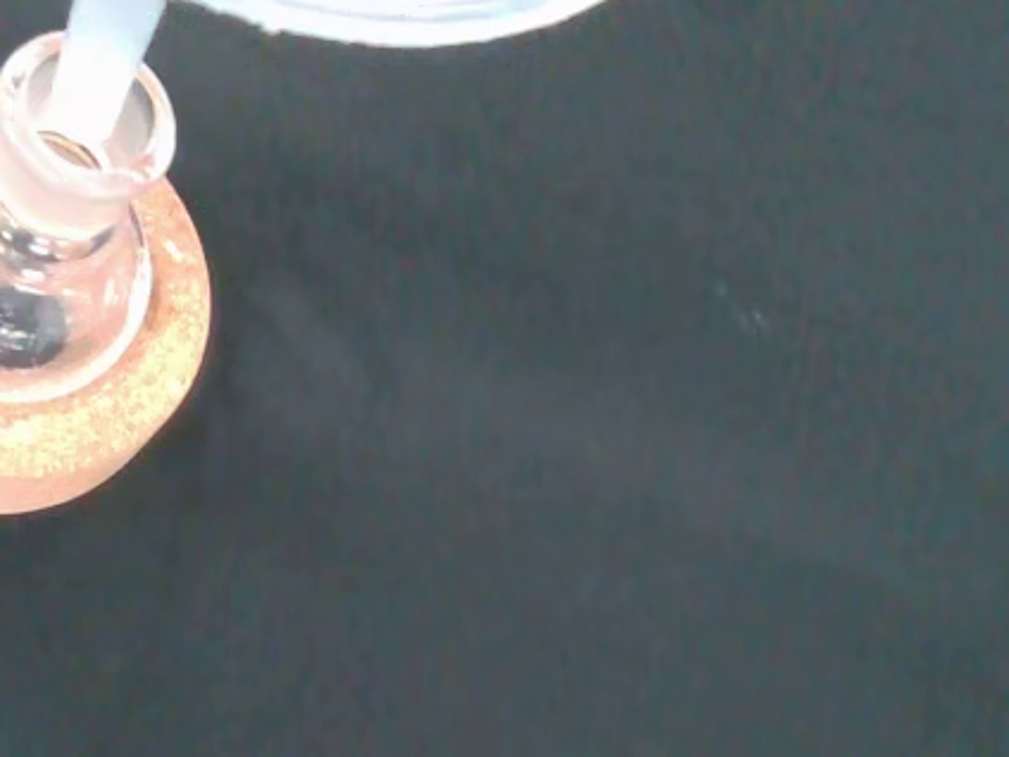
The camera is 11.4 in above the tabletop.
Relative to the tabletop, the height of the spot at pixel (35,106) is 3.3 in.
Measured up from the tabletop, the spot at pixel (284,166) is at 0.0 in.
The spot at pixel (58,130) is 3.3 in above the tabletop.
